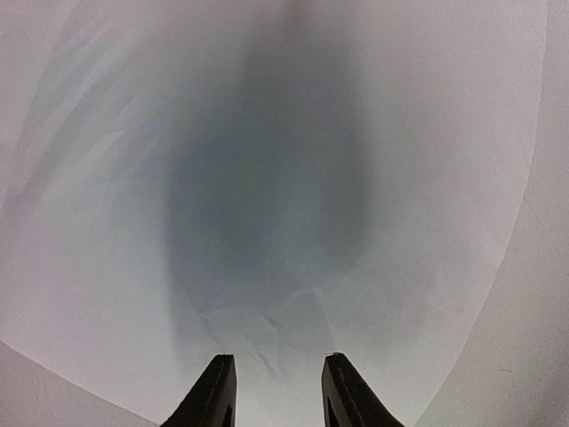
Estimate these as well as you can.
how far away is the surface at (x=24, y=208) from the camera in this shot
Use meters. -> The camera is 0.122 meters from the surface at (x=24, y=208).
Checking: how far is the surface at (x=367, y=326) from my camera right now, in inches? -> Close to 4.8 inches.
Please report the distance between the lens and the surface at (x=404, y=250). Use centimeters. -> The surface at (x=404, y=250) sits about 12.1 centimeters away.
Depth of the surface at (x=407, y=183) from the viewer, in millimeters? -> 119 millimeters, roughly.
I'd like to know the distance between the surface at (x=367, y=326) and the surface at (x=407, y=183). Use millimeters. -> It comes to 63 millimeters.
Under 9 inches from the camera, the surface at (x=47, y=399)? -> yep
